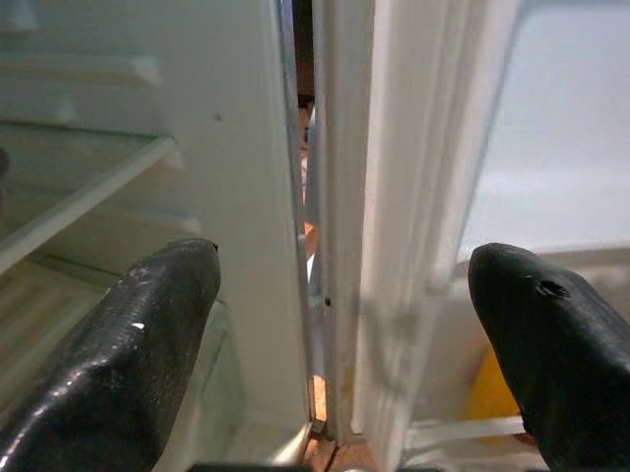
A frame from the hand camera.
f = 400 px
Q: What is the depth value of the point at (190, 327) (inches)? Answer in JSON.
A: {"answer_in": 3.2}
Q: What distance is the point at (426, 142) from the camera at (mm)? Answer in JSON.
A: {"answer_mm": 175}
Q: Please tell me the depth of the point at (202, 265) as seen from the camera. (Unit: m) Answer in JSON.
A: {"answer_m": 0.090}
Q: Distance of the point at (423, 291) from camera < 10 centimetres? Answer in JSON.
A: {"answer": false}
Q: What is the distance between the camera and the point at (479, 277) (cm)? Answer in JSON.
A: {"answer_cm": 9.7}
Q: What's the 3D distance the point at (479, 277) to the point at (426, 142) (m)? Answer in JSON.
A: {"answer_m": 0.093}
